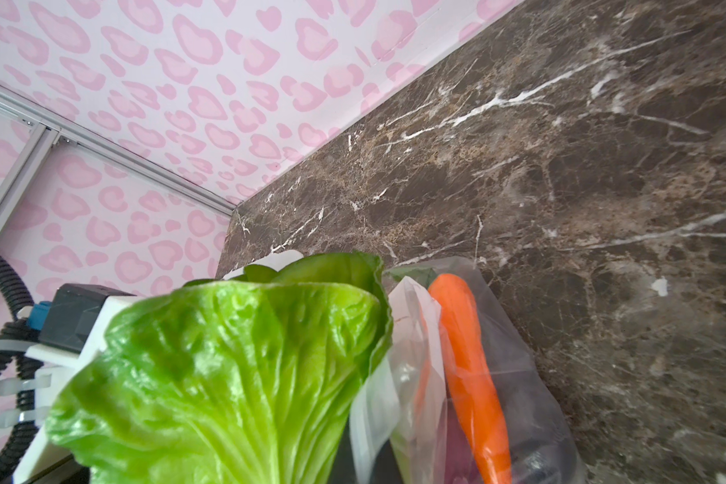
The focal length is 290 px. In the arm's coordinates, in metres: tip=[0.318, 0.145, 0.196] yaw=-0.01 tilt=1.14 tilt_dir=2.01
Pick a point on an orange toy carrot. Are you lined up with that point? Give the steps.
Orange toy carrot: pixel (486, 429)
Where the gripper would land if it went straight down: (359, 428)
Gap right in the image ~ -0.005 m (measured parallel to the ground, though from here the point appears right of the landing spot)
Gap up in the image ~ -0.002 m
Image right, in the arm's axes = (cos(yaw), sin(yaw)) = (cos(-0.01), sin(-0.01)) = (1.000, -0.010)
Image up, in the arm's axes = (-sin(yaw), cos(yaw)) = (0.010, 1.000)
Move = gap right * image right + gap up * image up = -0.005 * (1.000, -0.010) + (-0.002) * (0.010, 1.000) = (-0.005, -0.002) m
Goal = tip + move = (0.318, 0.145) + (-0.005, -0.002) = (0.313, 0.143) m
Length of the move = sqrt((-0.005)**2 + (-0.002)**2) = 0.005 m
Lined up (within 0.02 m)? 0.005 < 0.02, so yes
